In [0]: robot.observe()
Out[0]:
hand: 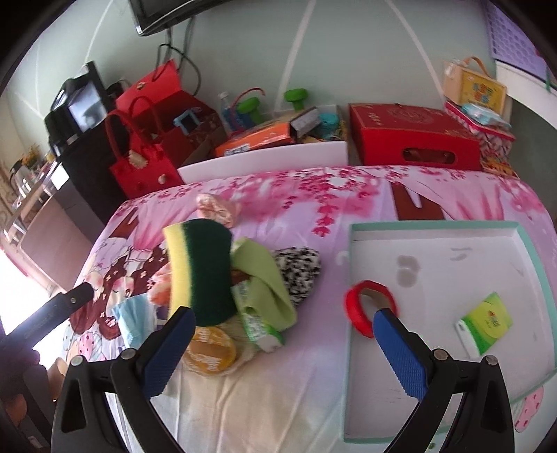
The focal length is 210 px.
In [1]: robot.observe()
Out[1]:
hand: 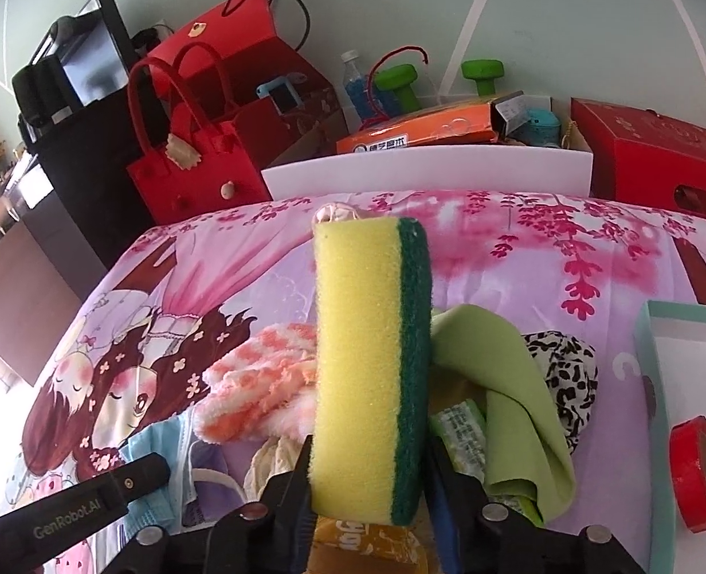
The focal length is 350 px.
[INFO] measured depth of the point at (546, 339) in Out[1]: 146 millimeters
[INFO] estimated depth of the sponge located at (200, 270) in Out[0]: 165 millimeters
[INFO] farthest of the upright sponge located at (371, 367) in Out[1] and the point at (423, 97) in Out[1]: the point at (423, 97) in Out[1]
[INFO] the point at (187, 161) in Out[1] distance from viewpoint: 493 millimeters
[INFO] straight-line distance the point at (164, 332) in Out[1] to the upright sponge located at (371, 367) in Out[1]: 277 millimeters
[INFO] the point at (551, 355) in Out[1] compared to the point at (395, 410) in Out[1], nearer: the point at (395, 410) in Out[1]
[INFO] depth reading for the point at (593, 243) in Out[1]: 243 millimeters
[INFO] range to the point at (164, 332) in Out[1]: 297 millimeters
